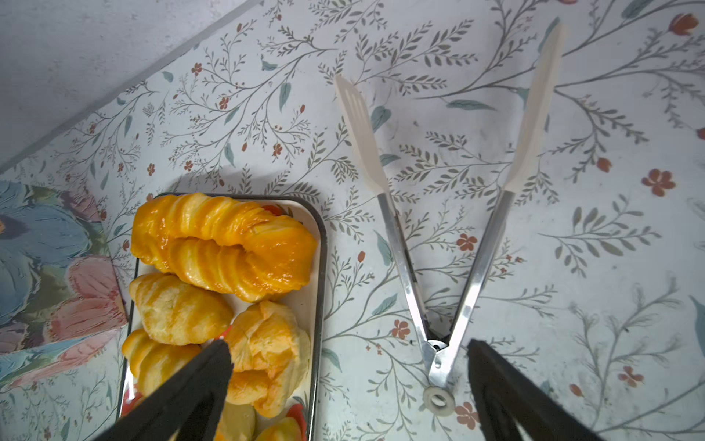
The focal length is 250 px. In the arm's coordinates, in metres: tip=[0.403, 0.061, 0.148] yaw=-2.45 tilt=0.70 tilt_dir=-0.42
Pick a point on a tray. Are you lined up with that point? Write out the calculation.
Tray: at (302, 299)
Spot straight below the gripper: (403, 300)
Gap right in the image ≈ -0.100 m
Gap up in the image ≈ -0.004 m
Image right, in the arm's axes = (cos(yaw), sin(yaw)) = (cos(-2.45), sin(-2.45)) = (-0.770, -0.638)
Image up, in the arm's axes = (-sin(yaw), cos(yaw)) = (0.638, -0.770)
Move = gap right * image right + gap up * image up = -0.100 * (-0.770, -0.638) + (-0.004) * (0.638, -0.770) = (0.074, 0.067) m
New position = tip + move = (0.403, 0.061) + (0.074, 0.067) = (0.477, 0.128) m
Distance to move = sqrt(0.074^2 + 0.067^2) = 0.100 m
Lined up (within 0.02 m)? 0.100 >= 0.02, so no
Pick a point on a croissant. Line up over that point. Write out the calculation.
Croissant: at (187, 314)
Spot straight below the gripper: (403, 300)
Gap right in the image ≈ -0.214 m
Gap up in the image ≈ -0.020 m
Image right, in the arm's axes = (cos(yaw), sin(yaw)) = (cos(-2.45), sin(-2.45)) = (-0.770, -0.638)
Image up, in the arm's axes = (-sin(yaw), cos(yaw)) = (0.638, -0.770)
Move = gap right * image right + gap up * image up = -0.214 * (-0.770, -0.638) + (-0.020) * (0.638, -0.770) = (0.152, 0.152) m
New position = tip + move = (0.403, 0.061) + (0.152, 0.152) = (0.555, 0.213) m
Distance to move = sqrt(0.152^2 + 0.152^2) = 0.215 m
Lined up before the move (within 0.02 m)? 0.215 >= 0.02, so no
